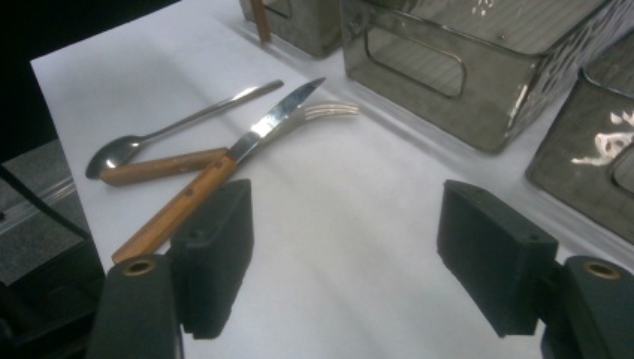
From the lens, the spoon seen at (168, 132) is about 0.284 m away.
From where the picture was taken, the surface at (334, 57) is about 0.320 m away.
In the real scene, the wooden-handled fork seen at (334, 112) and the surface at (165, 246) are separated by 0.158 m, point to point.
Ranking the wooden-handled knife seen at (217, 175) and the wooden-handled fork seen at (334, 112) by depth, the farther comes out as the wooden-handled fork.
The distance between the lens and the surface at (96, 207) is 0.242 m.
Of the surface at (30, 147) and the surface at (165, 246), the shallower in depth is the surface at (165, 246).
